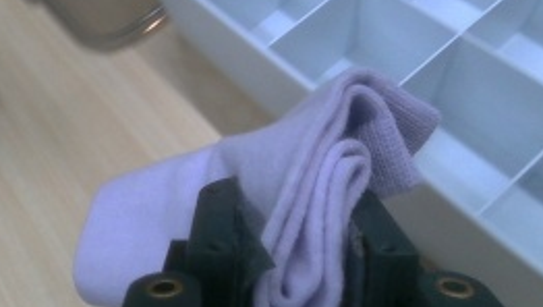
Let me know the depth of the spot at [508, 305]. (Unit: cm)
18.9 cm

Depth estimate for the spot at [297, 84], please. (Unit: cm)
19.1 cm

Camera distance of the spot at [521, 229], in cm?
22.7 cm

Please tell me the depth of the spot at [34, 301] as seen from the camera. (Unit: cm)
23.9 cm

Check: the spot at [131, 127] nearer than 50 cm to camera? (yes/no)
yes

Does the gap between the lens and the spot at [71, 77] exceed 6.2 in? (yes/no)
yes

